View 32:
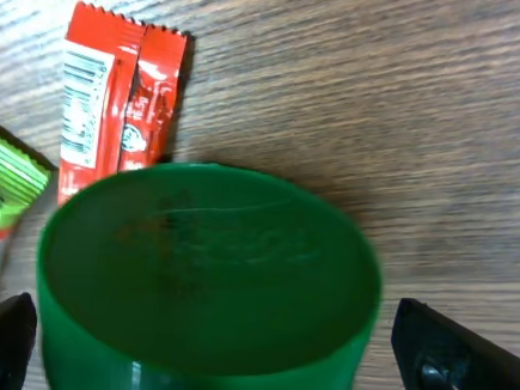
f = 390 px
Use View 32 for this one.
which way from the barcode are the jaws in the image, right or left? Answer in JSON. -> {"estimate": "right"}
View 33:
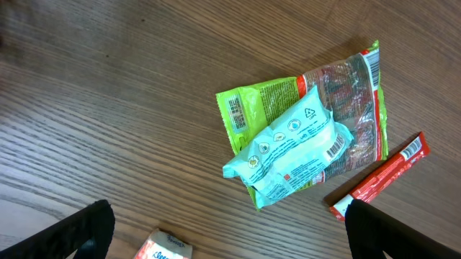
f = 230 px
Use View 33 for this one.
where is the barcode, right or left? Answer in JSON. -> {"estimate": "right"}
